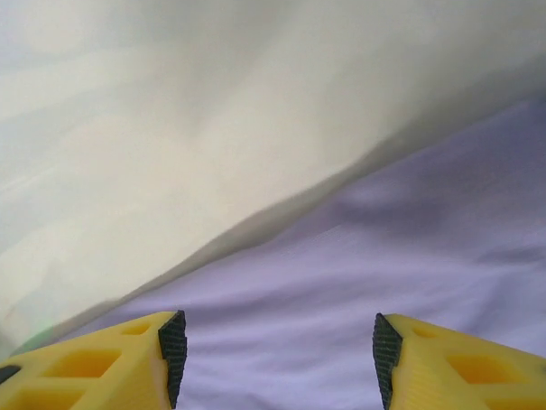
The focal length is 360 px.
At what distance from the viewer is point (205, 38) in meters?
0.11

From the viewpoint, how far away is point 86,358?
72mm

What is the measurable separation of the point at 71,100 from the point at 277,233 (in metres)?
0.11

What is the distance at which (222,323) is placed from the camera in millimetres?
188

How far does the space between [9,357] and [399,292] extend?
0.52 metres

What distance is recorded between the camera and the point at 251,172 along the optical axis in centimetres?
13.1

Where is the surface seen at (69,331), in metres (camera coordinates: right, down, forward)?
(-0.175, 0.109, 0.304)

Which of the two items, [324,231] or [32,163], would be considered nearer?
[324,231]

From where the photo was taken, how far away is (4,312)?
13.90 inches

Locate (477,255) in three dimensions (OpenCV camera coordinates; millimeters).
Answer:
(63, 15, 108)

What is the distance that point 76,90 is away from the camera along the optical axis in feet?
0.48

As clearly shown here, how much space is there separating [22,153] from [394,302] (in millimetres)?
201

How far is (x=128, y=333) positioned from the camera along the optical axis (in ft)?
0.25

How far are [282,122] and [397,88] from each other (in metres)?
0.04

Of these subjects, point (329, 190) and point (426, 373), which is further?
point (329, 190)

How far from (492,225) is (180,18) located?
0.11 meters

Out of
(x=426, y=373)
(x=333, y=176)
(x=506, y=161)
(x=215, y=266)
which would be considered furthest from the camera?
(x=215, y=266)

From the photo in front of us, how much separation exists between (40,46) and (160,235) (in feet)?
0.31

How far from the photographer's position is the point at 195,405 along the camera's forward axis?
26.1 cm

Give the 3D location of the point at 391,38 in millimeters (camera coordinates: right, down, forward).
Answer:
(30, -42, 89)

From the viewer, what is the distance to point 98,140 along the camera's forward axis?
6.22 inches

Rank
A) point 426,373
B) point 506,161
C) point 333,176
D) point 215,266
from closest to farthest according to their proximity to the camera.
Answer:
point 426,373
point 506,161
point 333,176
point 215,266

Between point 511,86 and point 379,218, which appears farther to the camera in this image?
point 379,218
